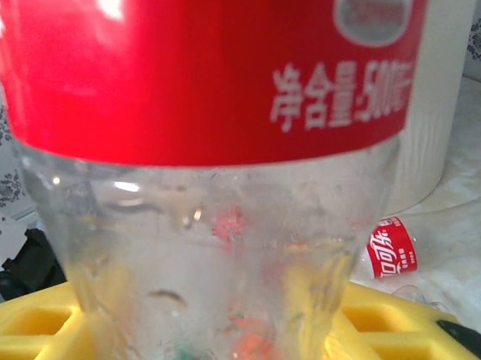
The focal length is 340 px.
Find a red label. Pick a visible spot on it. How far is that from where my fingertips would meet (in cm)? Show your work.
Where the fingertips would meet: pixel (209, 285), depth ≈ 9.3 cm
Red label: pixel (390, 248), depth ≈ 35.5 cm
Ahead = object depth - fingertip depth = 35.5 - 9.3 = 26.2 cm
Right of the fingertips ≈ 19.4 cm
Down from the fingertips ≈ 6.0 cm
Distance = sqrt(ahead^2 + right^2 + down^2) = sqrt(26.2^2 + 19.4^2 + 6.0^2) = 33.1 cm
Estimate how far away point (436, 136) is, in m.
0.373
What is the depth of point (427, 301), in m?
0.357
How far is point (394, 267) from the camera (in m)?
0.357
